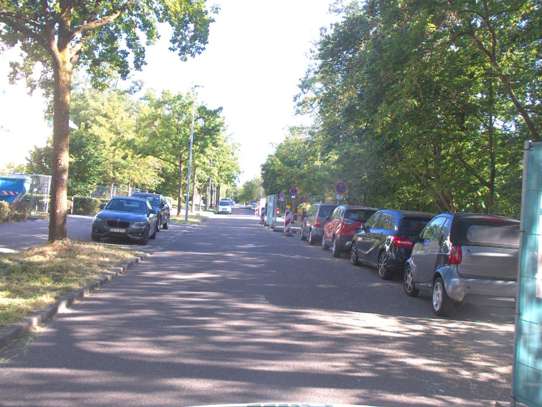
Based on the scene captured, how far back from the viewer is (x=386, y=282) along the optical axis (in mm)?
11814

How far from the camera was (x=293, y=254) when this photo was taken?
1672 cm

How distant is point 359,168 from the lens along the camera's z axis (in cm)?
2851

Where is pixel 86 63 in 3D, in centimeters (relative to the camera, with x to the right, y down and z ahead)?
(-454, -327, 1339)

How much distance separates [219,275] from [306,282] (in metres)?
1.91

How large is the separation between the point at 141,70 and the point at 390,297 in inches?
397

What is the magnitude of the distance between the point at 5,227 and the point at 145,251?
22.8 feet

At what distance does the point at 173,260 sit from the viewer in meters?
14.0

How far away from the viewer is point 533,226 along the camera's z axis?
3972 millimetres

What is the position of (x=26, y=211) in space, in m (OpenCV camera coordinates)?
(-10.43, 0.31, 23.21)

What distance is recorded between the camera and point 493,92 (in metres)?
17.9

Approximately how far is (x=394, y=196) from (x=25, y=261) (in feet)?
61.6

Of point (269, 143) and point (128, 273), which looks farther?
point (269, 143)

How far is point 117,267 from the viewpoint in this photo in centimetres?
1147

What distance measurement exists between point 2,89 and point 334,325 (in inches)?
1736

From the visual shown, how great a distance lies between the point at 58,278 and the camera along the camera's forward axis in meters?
9.68

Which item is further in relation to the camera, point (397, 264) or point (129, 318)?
point (397, 264)

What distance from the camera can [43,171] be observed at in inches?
1337

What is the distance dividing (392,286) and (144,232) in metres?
8.87

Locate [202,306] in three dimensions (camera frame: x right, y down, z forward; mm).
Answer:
(-1017, 1456, 8134)

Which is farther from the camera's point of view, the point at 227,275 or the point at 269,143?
the point at 269,143

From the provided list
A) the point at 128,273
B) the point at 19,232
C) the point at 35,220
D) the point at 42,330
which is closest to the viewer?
the point at 42,330

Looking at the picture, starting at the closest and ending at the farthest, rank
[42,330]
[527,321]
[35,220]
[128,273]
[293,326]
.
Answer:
[527,321], [42,330], [293,326], [128,273], [35,220]
